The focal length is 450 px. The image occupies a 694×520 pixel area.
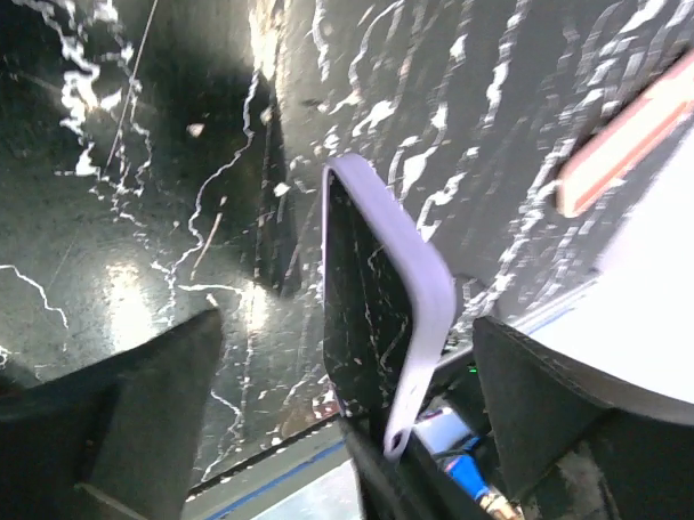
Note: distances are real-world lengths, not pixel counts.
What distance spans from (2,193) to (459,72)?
0.188m

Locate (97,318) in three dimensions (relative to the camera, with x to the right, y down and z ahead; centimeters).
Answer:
(-10.2, 2.4, 18.2)

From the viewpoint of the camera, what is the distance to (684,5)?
293mm

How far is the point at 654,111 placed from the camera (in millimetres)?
362

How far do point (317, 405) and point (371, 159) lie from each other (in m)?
0.232

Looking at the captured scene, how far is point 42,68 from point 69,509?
0.110 m

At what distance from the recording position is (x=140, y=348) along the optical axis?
0.104m

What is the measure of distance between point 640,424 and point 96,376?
0.308ft

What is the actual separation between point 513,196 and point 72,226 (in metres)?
0.282

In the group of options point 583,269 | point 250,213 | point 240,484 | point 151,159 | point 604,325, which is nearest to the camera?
point 151,159

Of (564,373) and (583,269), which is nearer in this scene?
(564,373)

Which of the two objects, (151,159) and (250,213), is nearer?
(151,159)

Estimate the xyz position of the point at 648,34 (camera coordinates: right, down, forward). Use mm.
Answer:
(201, -150, 291)

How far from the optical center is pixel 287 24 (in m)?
0.149

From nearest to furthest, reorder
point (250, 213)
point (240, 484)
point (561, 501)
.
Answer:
point (561, 501)
point (250, 213)
point (240, 484)

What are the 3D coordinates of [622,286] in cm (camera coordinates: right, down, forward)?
(41.3, 4.0, 65.4)

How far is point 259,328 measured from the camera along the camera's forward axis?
252 millimetres

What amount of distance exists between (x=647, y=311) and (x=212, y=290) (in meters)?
0.660

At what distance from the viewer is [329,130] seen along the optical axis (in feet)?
0.620

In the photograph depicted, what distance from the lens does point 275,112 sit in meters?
0.168

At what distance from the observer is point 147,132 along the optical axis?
146 millimetres

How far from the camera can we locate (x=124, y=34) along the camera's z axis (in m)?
0.125

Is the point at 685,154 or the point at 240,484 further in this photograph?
the point at 685,154
